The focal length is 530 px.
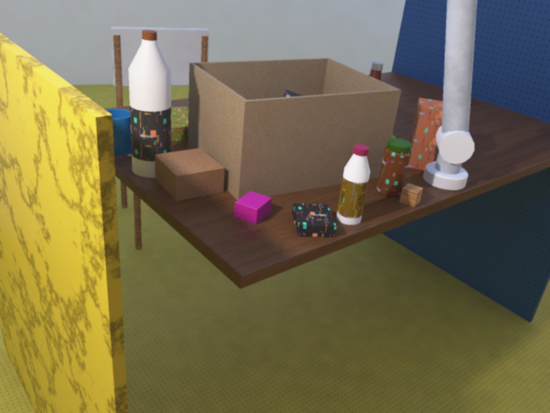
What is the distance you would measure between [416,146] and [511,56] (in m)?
0.838

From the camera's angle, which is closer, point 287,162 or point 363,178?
point 363,178

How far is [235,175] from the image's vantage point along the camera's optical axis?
3.718 feet

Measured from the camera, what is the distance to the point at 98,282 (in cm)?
75.1

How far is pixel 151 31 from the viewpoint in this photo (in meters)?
1.096

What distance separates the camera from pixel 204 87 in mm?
1205

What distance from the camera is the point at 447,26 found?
115.8cm

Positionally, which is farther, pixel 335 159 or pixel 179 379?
pixel 179 379

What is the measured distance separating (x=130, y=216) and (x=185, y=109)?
3.784 ft

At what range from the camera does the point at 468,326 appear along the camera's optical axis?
80.78 inches

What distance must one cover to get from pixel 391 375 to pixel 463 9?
3.886 feet

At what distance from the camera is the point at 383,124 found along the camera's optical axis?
1246 millimetres

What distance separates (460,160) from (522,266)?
103.2cm

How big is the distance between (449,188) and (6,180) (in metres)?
0.989

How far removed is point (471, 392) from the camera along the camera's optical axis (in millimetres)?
1753

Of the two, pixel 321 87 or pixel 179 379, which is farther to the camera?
pixel 179 379

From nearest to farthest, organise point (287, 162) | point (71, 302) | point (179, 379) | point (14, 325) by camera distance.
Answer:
point (71, 302), point (287, 162), point (14, 325), point (179, 379)

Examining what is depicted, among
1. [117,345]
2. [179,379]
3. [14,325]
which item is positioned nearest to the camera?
[117,345]

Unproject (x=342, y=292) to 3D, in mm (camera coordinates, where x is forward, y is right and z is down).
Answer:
(2166, 272, 351)

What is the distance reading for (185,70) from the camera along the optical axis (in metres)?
2.411

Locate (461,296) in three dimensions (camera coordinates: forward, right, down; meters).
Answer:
(2.222, 0.778, 0.374)

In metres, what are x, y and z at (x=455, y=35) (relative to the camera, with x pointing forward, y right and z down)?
(1.150, 0.389, -0.369)

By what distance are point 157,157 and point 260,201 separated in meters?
0.260
